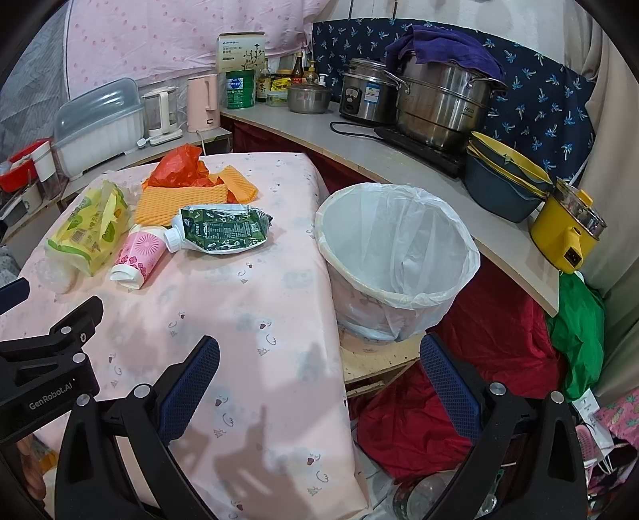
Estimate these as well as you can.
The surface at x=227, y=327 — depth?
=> 24.0 cm
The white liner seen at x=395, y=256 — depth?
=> 51.2 cm
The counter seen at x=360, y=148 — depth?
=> 58.3 cm
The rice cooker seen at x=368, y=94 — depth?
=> 69.6 cm
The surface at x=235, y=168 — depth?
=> 49.8 cm
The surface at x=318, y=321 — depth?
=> 25.8 cm
